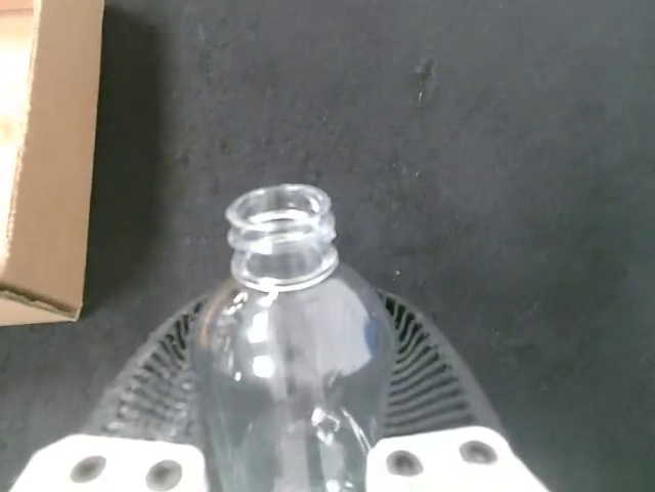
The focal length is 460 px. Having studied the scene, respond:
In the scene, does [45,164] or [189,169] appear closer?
[45,164]

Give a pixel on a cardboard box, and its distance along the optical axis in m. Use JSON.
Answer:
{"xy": [47, 153], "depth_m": 0.152}

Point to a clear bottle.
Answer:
[293, 369]

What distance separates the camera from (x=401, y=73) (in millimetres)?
206

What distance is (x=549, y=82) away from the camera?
0.660ft

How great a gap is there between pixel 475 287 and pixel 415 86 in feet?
0.30

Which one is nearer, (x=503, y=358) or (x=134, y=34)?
(x=503, y=358)

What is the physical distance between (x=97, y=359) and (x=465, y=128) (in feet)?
0.55

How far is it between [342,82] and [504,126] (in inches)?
2.82

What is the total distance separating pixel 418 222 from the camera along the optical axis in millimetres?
183

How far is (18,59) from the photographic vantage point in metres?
0.21

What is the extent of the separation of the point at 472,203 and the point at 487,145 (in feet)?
0.09

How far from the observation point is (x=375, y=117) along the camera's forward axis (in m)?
0.20

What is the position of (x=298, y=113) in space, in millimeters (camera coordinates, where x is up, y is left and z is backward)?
(55, 10, -202)

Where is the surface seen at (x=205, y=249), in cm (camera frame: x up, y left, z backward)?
(-0.4, 4.5, -18.1)

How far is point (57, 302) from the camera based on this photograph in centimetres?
15.5

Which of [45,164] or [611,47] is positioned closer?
[45,164]

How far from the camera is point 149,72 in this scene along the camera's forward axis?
0.695ft

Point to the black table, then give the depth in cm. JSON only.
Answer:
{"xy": [492, 153], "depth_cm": 19.2}

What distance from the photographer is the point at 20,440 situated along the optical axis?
16.0 cm
